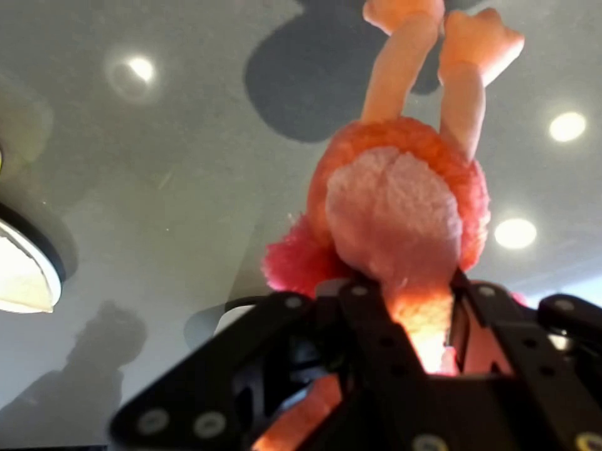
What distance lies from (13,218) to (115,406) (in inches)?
19.21

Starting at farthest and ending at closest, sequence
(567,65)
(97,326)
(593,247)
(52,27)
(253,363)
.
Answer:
(97,326)
(593,247)
(52,27)
(567,65)
(253,363)

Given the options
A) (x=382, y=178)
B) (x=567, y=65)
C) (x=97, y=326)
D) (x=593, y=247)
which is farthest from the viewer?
(x=97, y=326)

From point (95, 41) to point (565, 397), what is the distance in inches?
14.96

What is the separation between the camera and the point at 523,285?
1.453ft

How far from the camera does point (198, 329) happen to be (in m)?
0.617

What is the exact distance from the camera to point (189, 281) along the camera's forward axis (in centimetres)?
54.4

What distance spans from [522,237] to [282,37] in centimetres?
26.5

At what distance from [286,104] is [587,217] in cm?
26.3

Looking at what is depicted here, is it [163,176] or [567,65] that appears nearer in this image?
[567,65]

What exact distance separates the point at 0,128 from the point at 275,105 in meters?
0.266

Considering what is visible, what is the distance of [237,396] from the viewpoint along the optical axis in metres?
0.096

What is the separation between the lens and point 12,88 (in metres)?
0.399

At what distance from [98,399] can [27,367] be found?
0.135 m

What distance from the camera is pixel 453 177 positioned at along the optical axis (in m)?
0.152

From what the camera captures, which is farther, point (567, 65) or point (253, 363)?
point (567, 65)

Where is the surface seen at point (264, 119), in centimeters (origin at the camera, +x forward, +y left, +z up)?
(37.1, 2.9, 8.5)

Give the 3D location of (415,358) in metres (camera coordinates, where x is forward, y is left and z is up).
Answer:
(0.092, -0.023, -0.027)

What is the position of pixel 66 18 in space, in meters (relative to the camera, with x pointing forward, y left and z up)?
(0.345, 0.172, 0.153)

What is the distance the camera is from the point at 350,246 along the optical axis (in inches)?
5.89

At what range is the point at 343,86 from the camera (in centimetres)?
33.7

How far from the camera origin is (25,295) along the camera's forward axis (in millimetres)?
572

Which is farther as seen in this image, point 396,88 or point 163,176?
point 163,176
